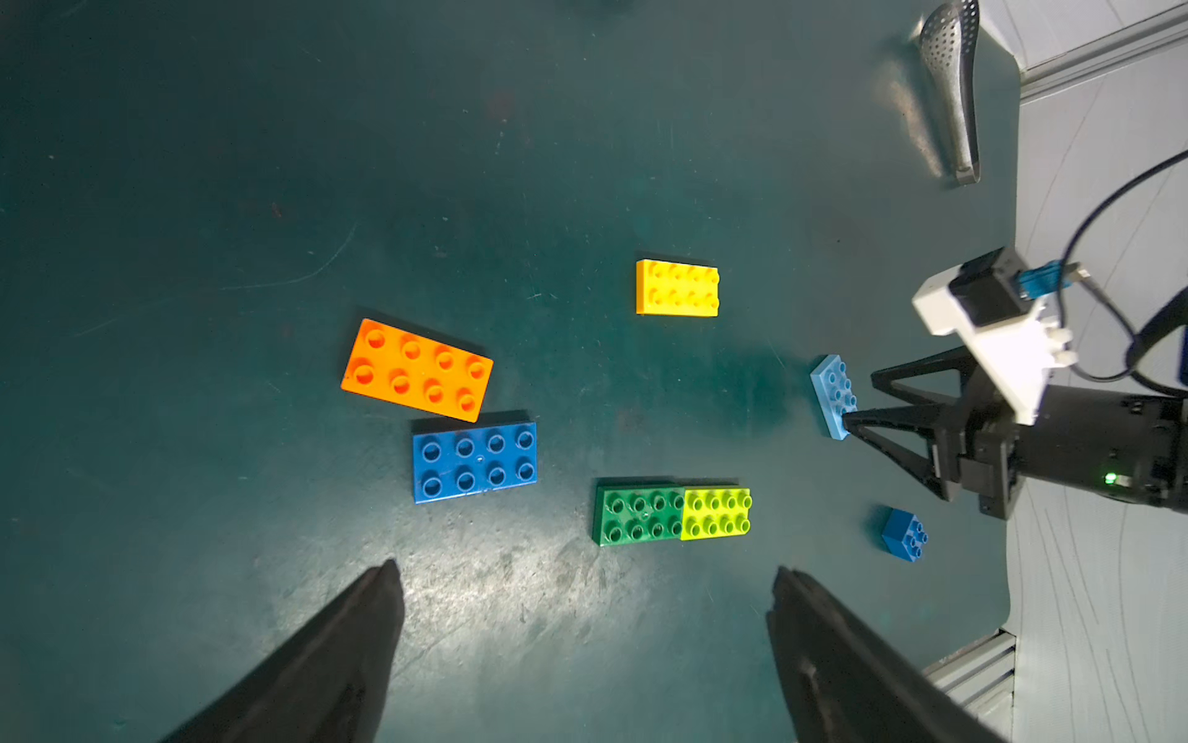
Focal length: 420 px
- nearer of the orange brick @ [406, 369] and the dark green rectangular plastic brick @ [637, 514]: orange brick
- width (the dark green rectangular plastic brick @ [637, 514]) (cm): 3.3
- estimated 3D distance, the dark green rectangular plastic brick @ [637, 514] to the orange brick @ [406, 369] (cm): 15.8
